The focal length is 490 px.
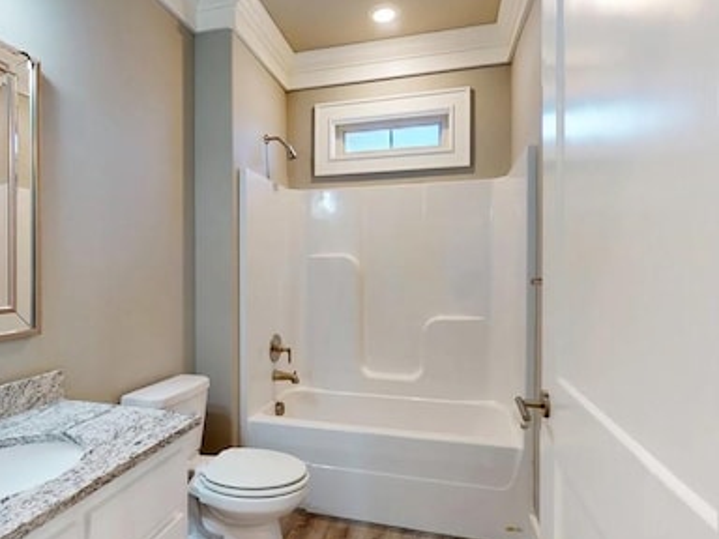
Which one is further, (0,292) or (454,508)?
(454,508)

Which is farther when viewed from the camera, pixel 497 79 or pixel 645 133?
pixel 497 79

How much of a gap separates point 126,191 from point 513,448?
6.43ft

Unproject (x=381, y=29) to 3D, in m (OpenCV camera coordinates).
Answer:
(0.11, -1.36, 2.80)

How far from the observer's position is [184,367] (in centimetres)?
226

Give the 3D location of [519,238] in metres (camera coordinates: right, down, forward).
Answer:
(0.80, -0.16, 2.57)

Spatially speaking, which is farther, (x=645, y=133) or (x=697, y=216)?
(x=645, y=133)

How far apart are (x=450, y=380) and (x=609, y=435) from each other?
2.19 meters

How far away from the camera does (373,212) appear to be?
3059 millimetres

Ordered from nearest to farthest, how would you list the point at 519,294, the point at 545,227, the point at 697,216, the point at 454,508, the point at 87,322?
the point at 697,216 → the point at 545,227 → the point at 87,322 → the point at 454,508 → the point at 519,294

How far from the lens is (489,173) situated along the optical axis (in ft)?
9.94

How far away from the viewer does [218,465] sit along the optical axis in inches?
72.4

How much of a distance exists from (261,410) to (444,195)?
162 cm

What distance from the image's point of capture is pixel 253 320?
2479 millimetres

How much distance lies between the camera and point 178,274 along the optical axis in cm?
223

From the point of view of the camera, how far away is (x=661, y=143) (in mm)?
624

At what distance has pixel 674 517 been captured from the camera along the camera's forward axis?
0.59 meters

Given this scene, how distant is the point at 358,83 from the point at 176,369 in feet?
6.71

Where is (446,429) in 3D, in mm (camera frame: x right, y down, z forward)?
(485, 923, 2854)

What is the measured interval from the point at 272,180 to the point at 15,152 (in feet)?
5.22

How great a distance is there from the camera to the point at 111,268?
178cm

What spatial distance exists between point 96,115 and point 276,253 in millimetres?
1317

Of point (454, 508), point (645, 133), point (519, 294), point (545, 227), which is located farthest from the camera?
point (519, 294)
